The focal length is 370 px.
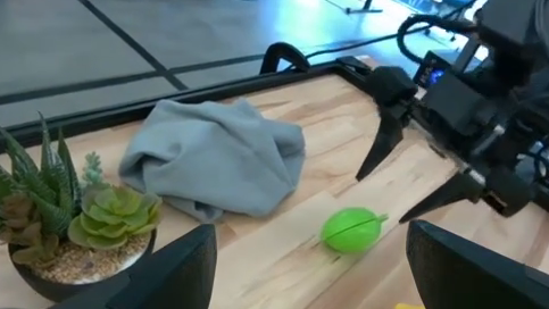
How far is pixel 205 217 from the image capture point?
389mm

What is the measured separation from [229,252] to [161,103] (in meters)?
0.220

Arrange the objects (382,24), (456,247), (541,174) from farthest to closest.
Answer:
(382,24), (541,174), (456,247)

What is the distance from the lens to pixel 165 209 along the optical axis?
1.294 ft

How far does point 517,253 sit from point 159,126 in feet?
1.664

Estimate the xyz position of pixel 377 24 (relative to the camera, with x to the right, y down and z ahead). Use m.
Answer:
(1.252, -1.572, 4.530)

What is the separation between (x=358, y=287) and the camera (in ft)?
1.250

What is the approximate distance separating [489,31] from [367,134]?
1.194 feet

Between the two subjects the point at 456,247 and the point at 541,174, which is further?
the point at 541,174

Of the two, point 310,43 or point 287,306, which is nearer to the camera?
point 287,306

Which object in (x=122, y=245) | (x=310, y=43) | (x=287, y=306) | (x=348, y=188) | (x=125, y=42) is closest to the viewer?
(x=122, y=245)

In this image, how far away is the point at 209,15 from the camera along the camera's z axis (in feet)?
10.822

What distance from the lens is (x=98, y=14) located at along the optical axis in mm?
2740

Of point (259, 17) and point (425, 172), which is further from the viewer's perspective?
point (259, 17)

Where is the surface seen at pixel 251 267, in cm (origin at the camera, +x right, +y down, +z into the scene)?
(-2.3, 11.4, 36.6)

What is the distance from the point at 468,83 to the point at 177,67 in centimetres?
231.0

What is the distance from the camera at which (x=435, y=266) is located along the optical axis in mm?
87

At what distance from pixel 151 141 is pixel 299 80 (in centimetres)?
39.5

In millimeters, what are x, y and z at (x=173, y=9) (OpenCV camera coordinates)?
(-859, -1226, 3187)

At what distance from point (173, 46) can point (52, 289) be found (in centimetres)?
262.2

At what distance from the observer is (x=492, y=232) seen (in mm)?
520

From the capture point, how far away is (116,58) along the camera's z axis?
2.327 metres

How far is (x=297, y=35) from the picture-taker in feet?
11.392
